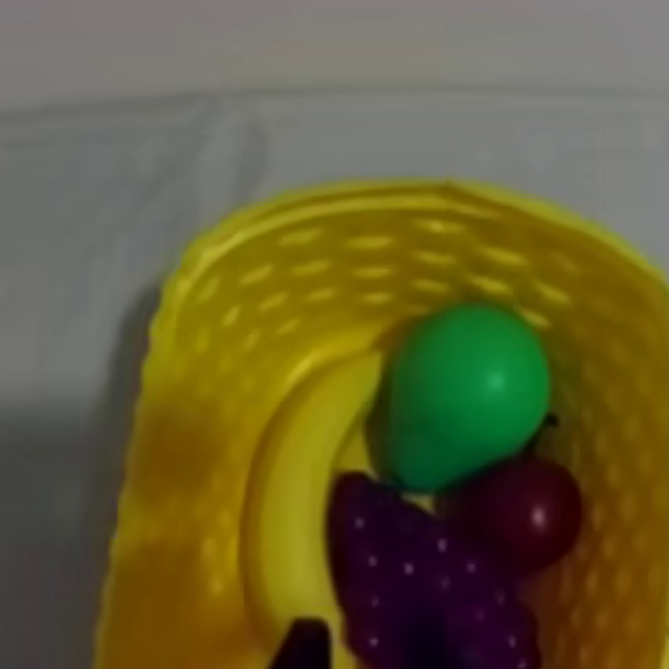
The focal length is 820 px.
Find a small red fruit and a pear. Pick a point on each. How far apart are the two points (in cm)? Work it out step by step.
Small red fruit: at (522, 512), depth ≈ 31.2 cm
Pear: at (465, 394), depth ≈ 31.1 cm
Gap in the image plane ≈ 5.1 cm
Depth gap = 31.2 - 31.1 = 0.1 cm
Distance = sqrt(gap in the image plane^2 + depth gap^2) = sqrt(5.1^2 + 0.1^2) = 5.1 cm
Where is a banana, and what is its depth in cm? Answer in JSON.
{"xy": [301, 484], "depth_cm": 33.1}
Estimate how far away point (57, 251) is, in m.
0.410
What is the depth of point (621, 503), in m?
0.294
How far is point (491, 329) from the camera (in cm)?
31.5
